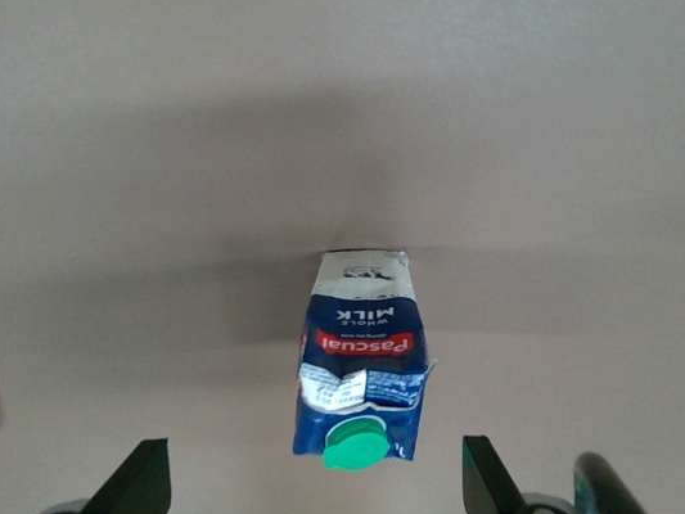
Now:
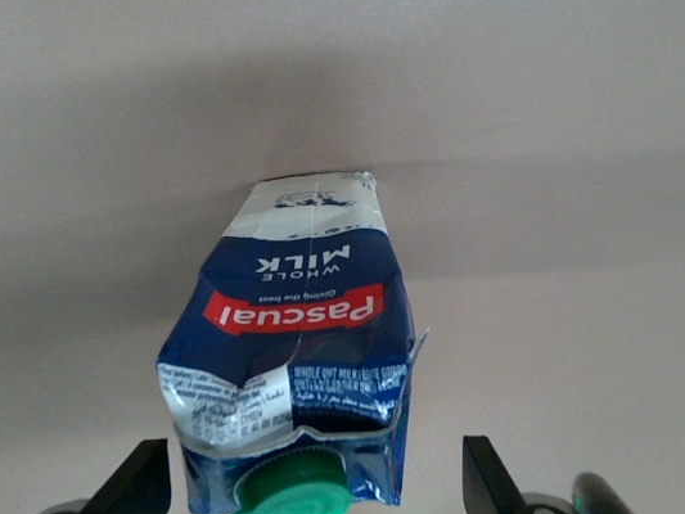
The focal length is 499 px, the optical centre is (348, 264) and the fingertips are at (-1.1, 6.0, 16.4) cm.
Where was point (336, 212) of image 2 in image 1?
[383, 284]
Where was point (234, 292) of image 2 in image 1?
[327, 330]
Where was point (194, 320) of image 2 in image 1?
[312, 343]
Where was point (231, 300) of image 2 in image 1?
[327, 334]
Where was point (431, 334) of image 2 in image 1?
[439, 365]
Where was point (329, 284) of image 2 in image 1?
[381, 330]
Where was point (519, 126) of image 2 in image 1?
[510, 230]
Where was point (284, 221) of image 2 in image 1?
[351, 287]
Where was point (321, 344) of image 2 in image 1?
[379, 361]
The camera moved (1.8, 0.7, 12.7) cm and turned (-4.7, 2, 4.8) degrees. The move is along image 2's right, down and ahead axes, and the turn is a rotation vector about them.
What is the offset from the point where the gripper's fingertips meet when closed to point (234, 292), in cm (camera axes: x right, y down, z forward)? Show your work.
Match in image 1: (327, 330)
Lens distortion: small
With the camera's turn undone = (327, 330) rotated by (4.7, -2, -4.8) degrees = (314, 291)
Parallax in x = 314 - 234 = 80 px
Pixels from centre = 314 - 348 = -34 px
Depth = (focal length * move right - pixels from centre * move ahead) / parallax = (499 * 1.8 - (-34) * 12.7) / 80 = (898.2 - (-431.8)) / 80 = 1330 / 80 = 16.6 cm
Right of the camera = (x - centre x) * depth / focal length = (234 - 348) * 16.6 / 499 = -3.8 cm
Down from the camera = (y - centre y) * depth / focal length = (292 - 264) * 16.6 / 499 = 0.9 cm
Offset = (right, down, depth) - fingertips = (-3.8, 0.9, 16.6) - (-1.1, 6.0, 16.4) = (-2.7, -5.1, 0.2) cm
Between the fingers? no
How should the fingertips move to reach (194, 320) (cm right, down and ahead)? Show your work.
Match in image 1: (312, 343)
Lens distortion: small
With the camera's turn undone = (312, 343) rotated by (4.7, -2, -4.8) degrees = (300, 305)
Parallax in x = 300 - 194 = 106 px
Pixels from centre = 300 - 348 = -48 px
Depth = (focal length * move right - pixels from centre * move ahead) / parallax = (499 * 1.8 - (-48) * 12.7) / 106 = (898.2 - (-609.6)) / 106 = 1507.8 / 106 = 14.2 cm
Right of the camera = (x - centre x) * depth / focal length = (194 - 348) * 14.2 / 499 = -4.4 cm
Down from the camera = (y - centre y) * depth / focal length = (320 - 264) * 14.2 / 499 = 1.6 cm
Offset = (right, down, depth) - fingertips = (-4.4, 1.6, 14.2) - (-1.1, 6.0, 16.4) = (-3.3, -4.4, -2.2) cm
Between the fingers? no
